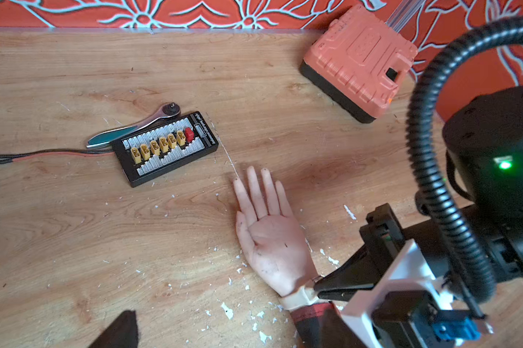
(1) What advance is still needed to bring the fingertips level with the cream-strapped wristwatch, in centimeters?
Solution: That'd be 15 centimeters.
(2) gripper has to go right for the cream-strapped wristwatch?
Solution: Yes
